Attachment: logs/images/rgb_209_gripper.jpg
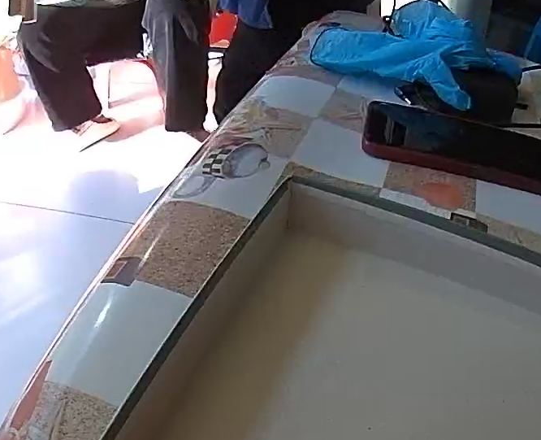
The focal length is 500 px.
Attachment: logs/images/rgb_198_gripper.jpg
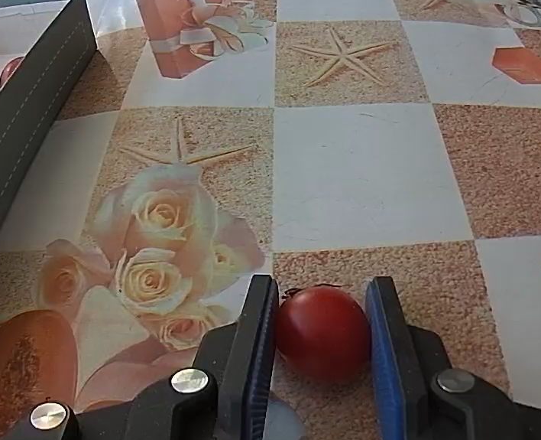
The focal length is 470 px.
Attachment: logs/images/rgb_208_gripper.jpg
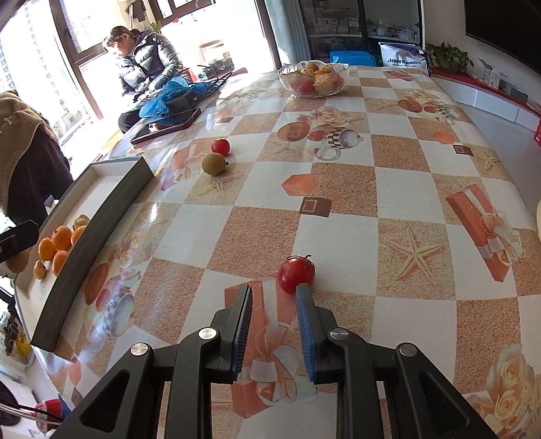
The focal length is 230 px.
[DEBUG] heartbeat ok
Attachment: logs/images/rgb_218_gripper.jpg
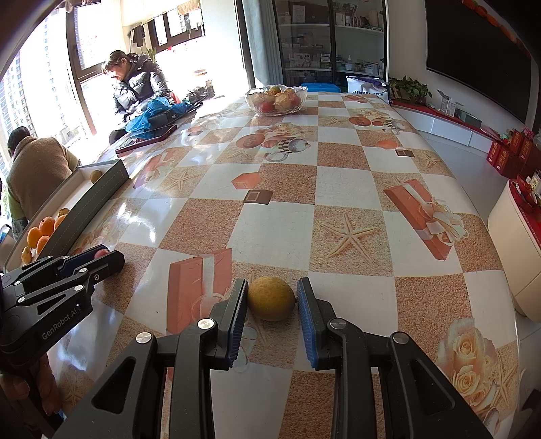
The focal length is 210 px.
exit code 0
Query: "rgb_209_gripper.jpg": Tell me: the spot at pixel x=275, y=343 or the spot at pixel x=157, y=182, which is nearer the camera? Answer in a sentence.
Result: For the spot at pixel x=275, y=343 versus the spot at pixel x=157, y=182, closer to the camera is the spot at pixel x=275, y=343.
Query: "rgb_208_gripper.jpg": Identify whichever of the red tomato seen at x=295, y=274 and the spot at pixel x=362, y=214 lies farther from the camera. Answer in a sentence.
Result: Of the red tomato seen at x=295, y=274 and the spot at pixel x=362, y=214, the one farther from the camera is the spot at pixel x=362, y=214.
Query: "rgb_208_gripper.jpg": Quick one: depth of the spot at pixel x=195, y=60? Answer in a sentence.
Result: The range from the camera to the spot at pixel x=195, y=60 is 1339 mm.
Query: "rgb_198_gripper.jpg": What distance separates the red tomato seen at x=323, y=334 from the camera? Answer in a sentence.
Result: The camera depth at the red tomato seen at x=323, y=334 is 105 mm.
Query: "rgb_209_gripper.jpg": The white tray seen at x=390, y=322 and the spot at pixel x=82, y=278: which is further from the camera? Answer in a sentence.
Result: Of the white tray seen at x=390, y=322 and the spot at pixel x=82, y=278, the more distant from the viewpoint is the spot at pixel x=82, y=278.
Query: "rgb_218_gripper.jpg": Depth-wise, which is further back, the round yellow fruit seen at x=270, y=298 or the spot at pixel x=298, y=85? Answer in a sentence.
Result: In terms of distance to the camera, between the round yellow fruit seen at x=270, y=298 and the spot at pixel x=298, y=85 the larger belongs to the spot at pixel x=298, y=85.
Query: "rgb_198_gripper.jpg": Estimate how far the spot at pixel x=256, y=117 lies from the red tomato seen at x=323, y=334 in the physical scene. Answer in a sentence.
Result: The Euclidean distance from the red tomato seen at x=323, y=334 to the spot at pixel x=256, y=117 measures 98 mm.
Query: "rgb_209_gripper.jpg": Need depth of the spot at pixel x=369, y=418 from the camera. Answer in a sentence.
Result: The distance between the lens and the spot at pixel x=369, y=418 is 189 mm.
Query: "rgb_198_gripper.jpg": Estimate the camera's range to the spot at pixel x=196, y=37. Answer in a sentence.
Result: The distance from the camera to the spot at pixel x=196, y=37 is 212 mm.
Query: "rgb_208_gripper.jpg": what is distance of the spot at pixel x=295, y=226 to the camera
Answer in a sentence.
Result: The spot at pixel x=295, y=226 has a depth from the camera of 179 mm.
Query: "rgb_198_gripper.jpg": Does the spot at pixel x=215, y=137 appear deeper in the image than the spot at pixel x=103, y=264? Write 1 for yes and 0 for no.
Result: 1
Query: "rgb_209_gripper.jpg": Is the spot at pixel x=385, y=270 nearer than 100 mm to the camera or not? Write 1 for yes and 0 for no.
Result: 0
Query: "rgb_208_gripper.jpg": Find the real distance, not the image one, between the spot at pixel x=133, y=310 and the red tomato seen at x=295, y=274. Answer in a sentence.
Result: The actual distance between the spot at pixel x=133, y=310 and the red tomato seen at x=295, y=274 is close to 145 mm.
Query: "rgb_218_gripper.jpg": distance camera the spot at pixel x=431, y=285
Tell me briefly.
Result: The depth of the spot at pixel x=431, y=285 is 113 mm.
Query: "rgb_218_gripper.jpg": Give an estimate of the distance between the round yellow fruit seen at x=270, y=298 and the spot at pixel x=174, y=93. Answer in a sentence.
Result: The straight-line distance between the round yellow fruit seen at x=270, y=298 and the spot at pixel x=174, y=93 is 1778 mm.
